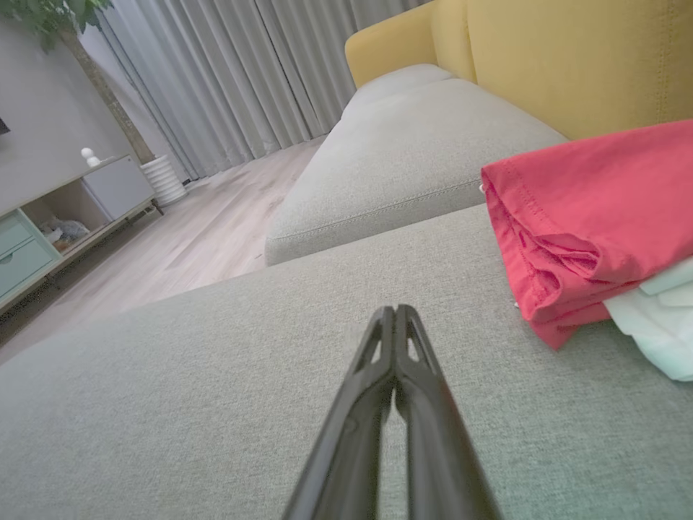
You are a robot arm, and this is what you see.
[request] What is the depth value of pixel (x=146, y=38)? Measure in cm.
[reply] 336.1 centimetres.
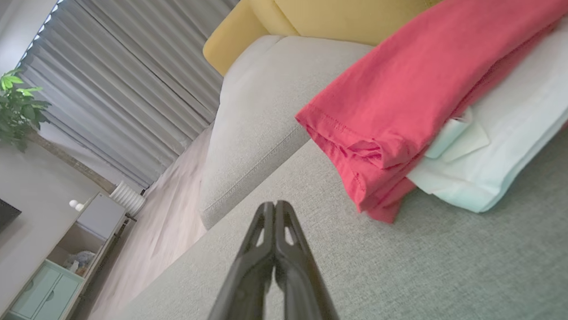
[request] What is the depth value of pixel (x=529, y=278)? Measure in cm.
[reply] 12.1 centimetres.
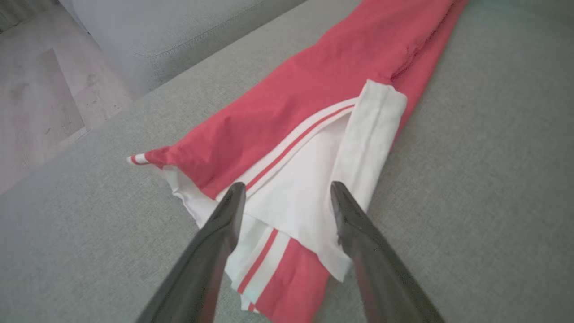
[request] What is the depth value of pixel (x=347, y=195)? Measure in cm.
[reply] 9.4 centimetres.
